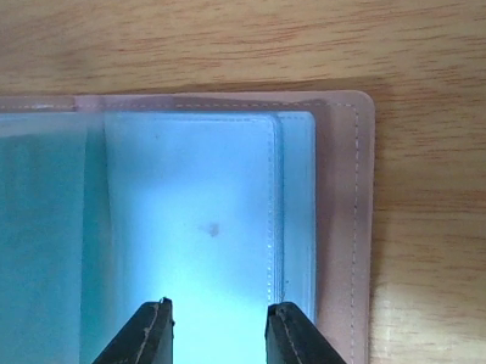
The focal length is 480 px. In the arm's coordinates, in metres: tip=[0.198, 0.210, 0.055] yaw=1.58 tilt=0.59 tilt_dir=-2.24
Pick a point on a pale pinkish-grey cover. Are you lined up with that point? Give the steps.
Pale pinkish-grey cover: pixel (355, 224)
Spot straight below the gripper: (284, 272)
Error right in the image ≈ 0.016 m
Error up in the image ≈ 0.013 m
Image right, in the arm's axes = (cos(yaw), sin(yaw)) = (cos(1.58), sin(1.58)) = (-0.009, 1.000)
Image up, in the arm's axes = (-sin(yaw), cos(yaw)) = (-1.000, -0.009)
Move = error right × image right + error up × image up = 0.016 × (-0.009, 1.000) + 0.013 × (-1.000, -0.009) = (-0.013, 0.016) m
Goal = tip + move = (0.198, 0.210) + (-0.013, 0.016) = (0.185, 0.226) m
Length of the move = √((-0.013)² + 0.016²) = 0.021 m
Lined up (within 0.02 m)? 0.021 ≥ 0.02, so no
